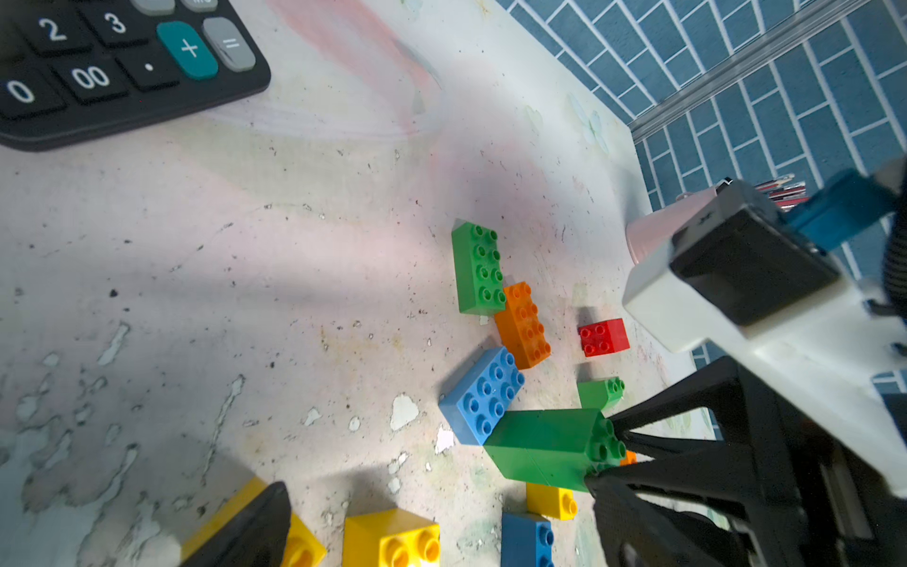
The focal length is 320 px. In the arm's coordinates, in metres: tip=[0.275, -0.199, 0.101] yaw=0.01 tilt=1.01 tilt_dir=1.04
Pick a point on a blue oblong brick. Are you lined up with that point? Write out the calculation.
Blue oblong brick: pixel (483, 395)
Spot straight below the gripper: (330, 461)
Error right in the image: about 0.087 m
Error up in the image: about 0.032 m
Image right, in the arm's axes = (cos(yaw), sin(yaw)) = (cos(0.01), sin(0.01)) = (1.000, 0.010)
Image up, in the arm's axes = (-sin(yaw), cos(yaw)) = (-0.010, 1.000)
Move = error right * image right + error up * image up = 0.087 * (1.000, 0.010) + 0.032 * (-0.010, 1.000) = (0.087, 0.033) m
Target = tip + move = (0.275, -0.199) + (0.087, 0.033) = (0.362, -0.166) m
Distance to move = sqrt(0.087^2 + 0.033^2) = 0.093 m
Lined up (within 0.02 m)? 0.093 >= 0.02, so no
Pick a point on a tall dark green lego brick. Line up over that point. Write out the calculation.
Tall dark green lego brick: pixel (545, 446)
Spot straight below the gripper: (330, 461)
Error right in the image: about 0.106 m
Error up in the image: about 0.004 m
Image right, in the arm's axes = (cos(yaw), sin(yaw)) = (cos(0.01), sin(0.01)) = (1.000, 0.010)
Image up, in the arm's axes = (-sin(yaw), cos(yaw)) = (-0.010, 1.000)
Move = error right * image right + error up * image up = 0.106 * (1.000, 0.010) + 0.004 * (-0.010, 1.000) = (0.106, 0.005) m
Target = tip + move = (0.275, -0.199) + (0.106, 0.005) = (0.381, -0.194) m
Distance to move = sqrt(0.106^2 + 0.005^2) = 0.106 m
Lined up to begin with (within 0.02 m)? 0.106 >= 0.02, so no
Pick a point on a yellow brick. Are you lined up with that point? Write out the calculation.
Yellow brick: pixel (392, 537)
Spot straight below the gripper: (330, 461)
Error right in the image: about 0.015 m
Error up in the image: about -0.026 m
Image right, in the arm's axes = (cos(yaw), sin(yaw)) = (cos(0.01), sin(0.01)) = (1.000, 0.010)
Image up, in the arm's axes = (-sin(yaw), cos(yaw)) = (-0.010, 1.000)
Move = error right * image right + error up * image up = 0.015 * (1.000, 0.010) + (-0.026) * (-0.010, 1.000) = (0.015, -0.026) m
Target = tip + move = (0.275, -0.199) + (0.015, -0.026) = (0.290, -0.225) m
Distance to move = sqrt(0.015^2 + (-0.026)^2) = 0.030 m
Lined up (within 0.02 m)? 0.030 >= 0.02, so no
